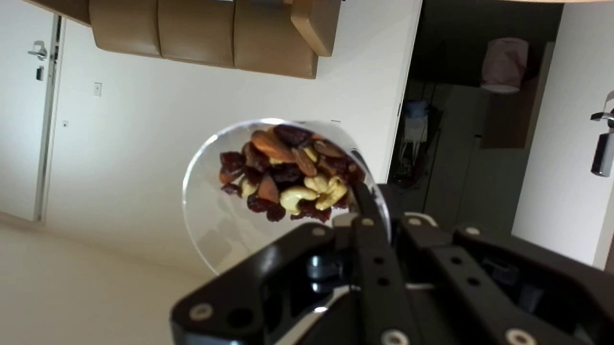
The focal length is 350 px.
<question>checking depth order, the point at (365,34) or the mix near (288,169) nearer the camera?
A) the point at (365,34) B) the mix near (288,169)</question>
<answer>B)</answer>
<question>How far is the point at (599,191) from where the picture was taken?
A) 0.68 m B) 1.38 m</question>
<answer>B)</answer>
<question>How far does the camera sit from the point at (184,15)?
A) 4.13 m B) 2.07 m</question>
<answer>B)</answer>
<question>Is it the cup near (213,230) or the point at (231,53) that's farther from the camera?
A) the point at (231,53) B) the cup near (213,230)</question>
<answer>A)</answer>
